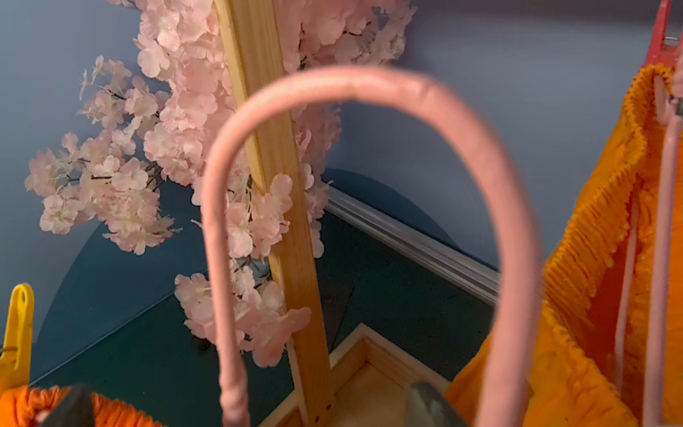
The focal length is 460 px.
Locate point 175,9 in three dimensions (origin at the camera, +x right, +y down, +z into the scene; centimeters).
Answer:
(-13.7, -15.7, 34.8)

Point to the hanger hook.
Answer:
(357, 81)

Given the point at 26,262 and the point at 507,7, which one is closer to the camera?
the point at 507,7

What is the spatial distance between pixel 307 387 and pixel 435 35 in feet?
1.420

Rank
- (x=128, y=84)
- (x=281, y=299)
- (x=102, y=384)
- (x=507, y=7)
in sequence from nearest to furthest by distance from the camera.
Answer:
(x=281, y=299) → (x=507, y=7) → (x=128, y=84) → (x=102, y=384)

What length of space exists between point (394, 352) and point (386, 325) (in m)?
0.103

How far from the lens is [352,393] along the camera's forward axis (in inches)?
26.05

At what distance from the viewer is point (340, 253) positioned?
0.891 metres

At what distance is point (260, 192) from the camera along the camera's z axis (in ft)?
1.298

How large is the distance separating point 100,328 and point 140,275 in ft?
0.370

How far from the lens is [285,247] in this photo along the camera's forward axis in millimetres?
434

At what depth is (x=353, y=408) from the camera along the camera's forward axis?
0.646 metres

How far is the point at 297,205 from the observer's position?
42.8cm

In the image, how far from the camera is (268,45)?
0.352 metres

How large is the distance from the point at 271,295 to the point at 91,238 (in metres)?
0.456

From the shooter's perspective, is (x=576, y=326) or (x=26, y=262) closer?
(x=576, y=326)

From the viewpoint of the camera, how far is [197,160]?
0.466m

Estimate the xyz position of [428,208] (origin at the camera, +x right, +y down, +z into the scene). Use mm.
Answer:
(128, -12, 772)
